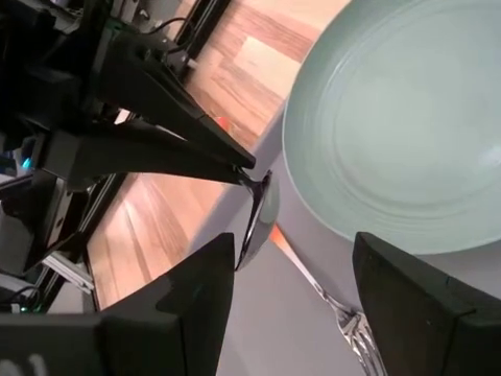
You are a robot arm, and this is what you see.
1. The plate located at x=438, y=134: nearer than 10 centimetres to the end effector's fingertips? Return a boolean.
false
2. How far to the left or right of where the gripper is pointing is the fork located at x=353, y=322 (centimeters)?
right 6 centimetres
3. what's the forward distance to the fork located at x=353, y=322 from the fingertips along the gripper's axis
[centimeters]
12 centimetres
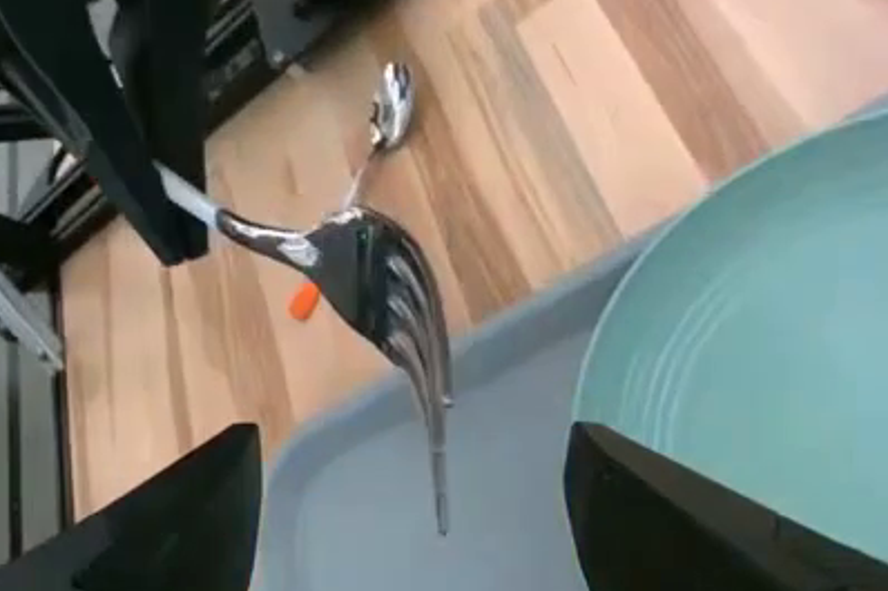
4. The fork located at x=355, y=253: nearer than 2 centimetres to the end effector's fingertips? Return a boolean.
false
